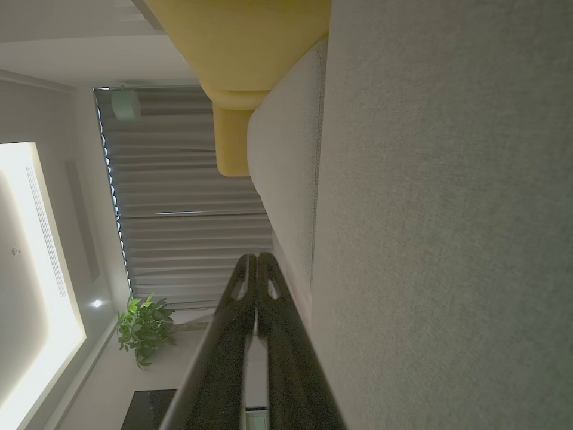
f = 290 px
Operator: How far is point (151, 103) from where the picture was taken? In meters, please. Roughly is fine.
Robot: ~3.4 meters
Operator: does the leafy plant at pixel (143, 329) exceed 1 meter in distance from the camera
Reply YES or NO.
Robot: YES
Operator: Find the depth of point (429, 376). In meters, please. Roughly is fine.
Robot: ~0.2 meters
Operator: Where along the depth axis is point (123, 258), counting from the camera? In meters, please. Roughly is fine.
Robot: ~3.8 meters
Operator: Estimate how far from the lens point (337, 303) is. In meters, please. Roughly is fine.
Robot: ~0.3 meters
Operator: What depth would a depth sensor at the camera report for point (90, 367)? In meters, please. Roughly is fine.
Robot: ~2.9 meters
